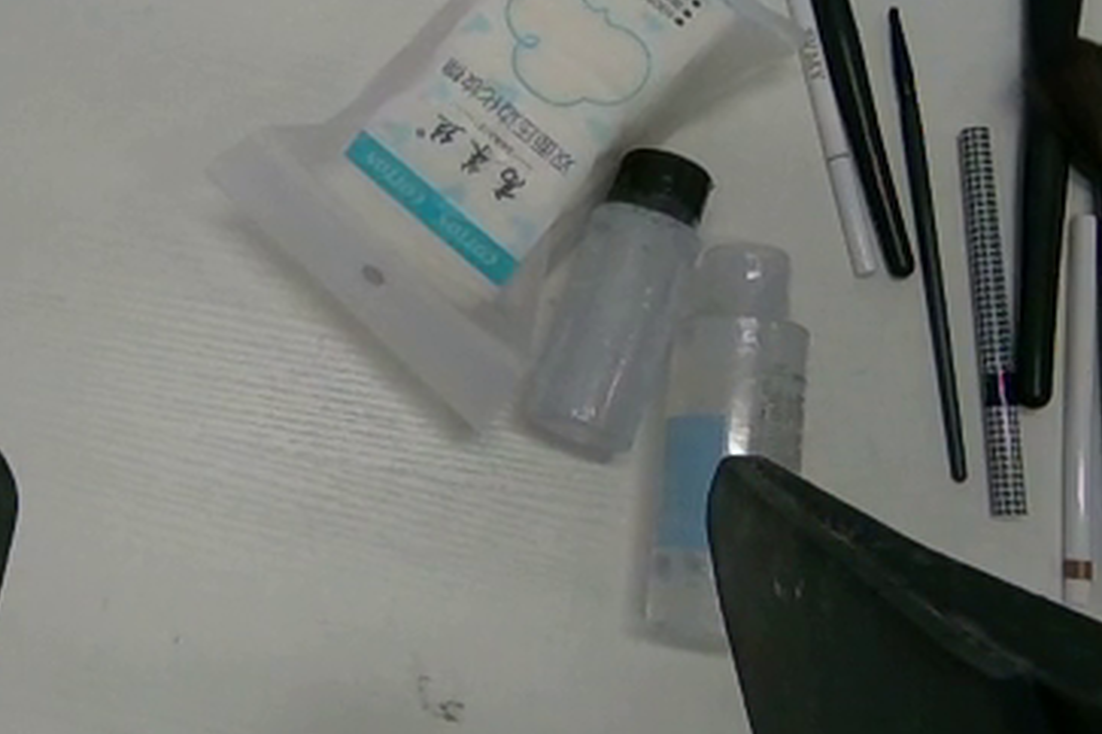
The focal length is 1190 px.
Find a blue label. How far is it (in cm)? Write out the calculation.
Position in the image: (371, 156)
Edge pixels: (353, 141), (511, 278)
Span in the image = √((511 - 353)² + (278 - 141)²) = 209 px
Physical span ≈ 6.2 cm
Distance = focal length · physical span / span in the image = 1190 · 6.2 / 209 = 35.3 cm
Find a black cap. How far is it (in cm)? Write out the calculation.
Position in the image: (663, 183)
Edge pixels: (618, 171), (705, 197)
Span in the image = √((705 - 618)² + (197 - 171)²) = 91 px
Physical span ≈ 2.7 cm
Distance = focal length · physical span / span in the image = 1190 · 2.7 / 91 = 35.3 cm
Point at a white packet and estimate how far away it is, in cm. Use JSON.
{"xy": [426, 201], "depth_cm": 35.1}
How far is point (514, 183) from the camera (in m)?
0.35
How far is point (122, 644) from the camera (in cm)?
35.7
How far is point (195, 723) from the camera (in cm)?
35.4
